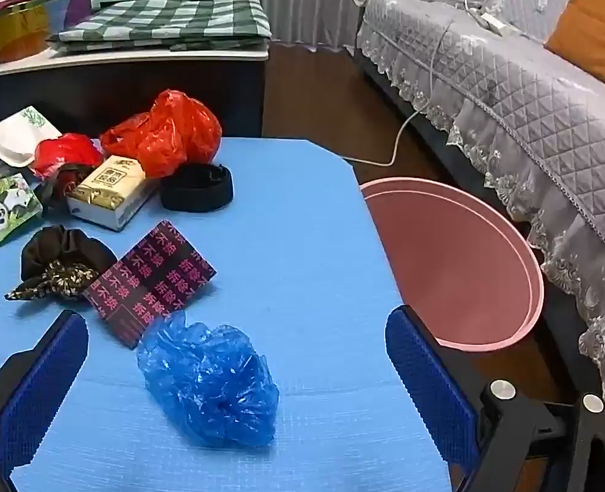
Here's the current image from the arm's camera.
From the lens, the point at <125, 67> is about 0.328 m away.
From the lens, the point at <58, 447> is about 0.150 m away.
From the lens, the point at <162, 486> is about 0.153 m away.
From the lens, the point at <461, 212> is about 0.456 m away.
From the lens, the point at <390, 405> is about 0.207 m away.
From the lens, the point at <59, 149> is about 0.294 m away.
